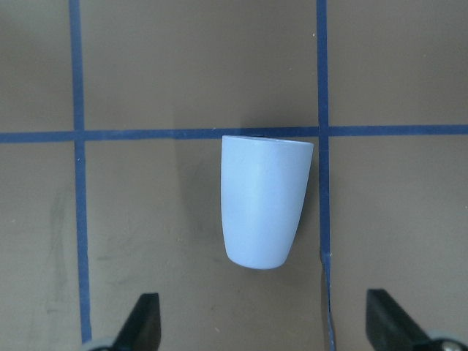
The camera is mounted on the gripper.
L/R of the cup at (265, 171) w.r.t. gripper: Right
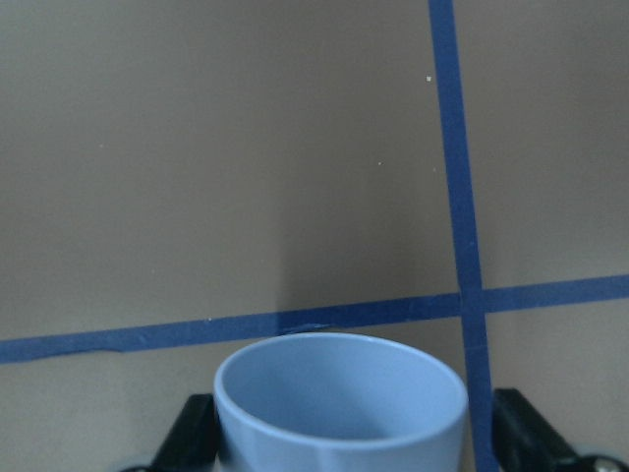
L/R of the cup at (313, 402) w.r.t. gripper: Left
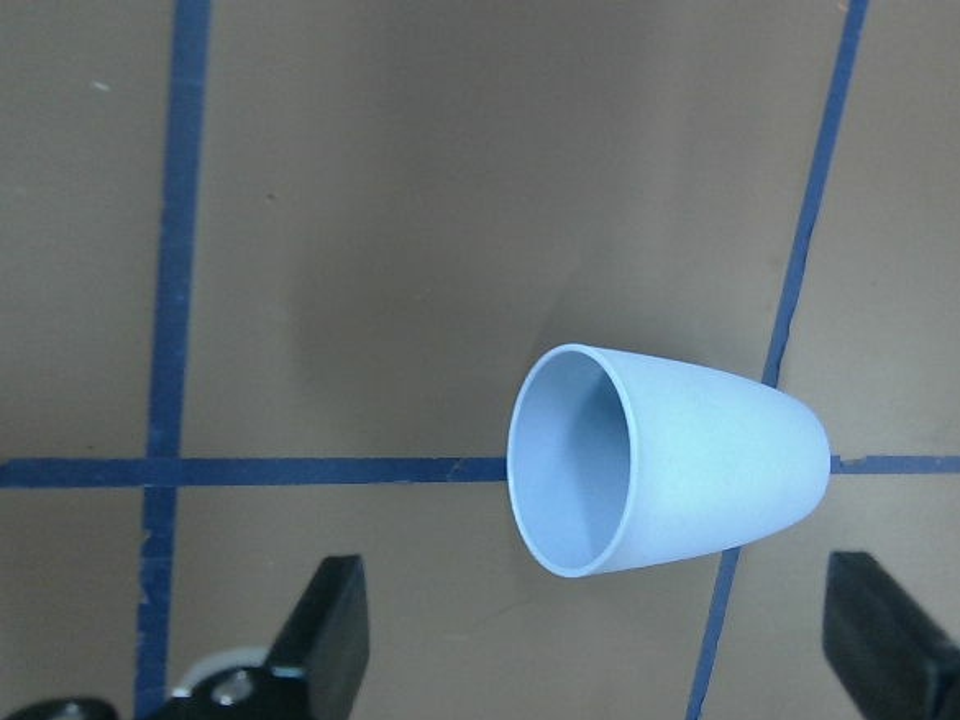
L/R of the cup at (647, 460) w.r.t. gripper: Right
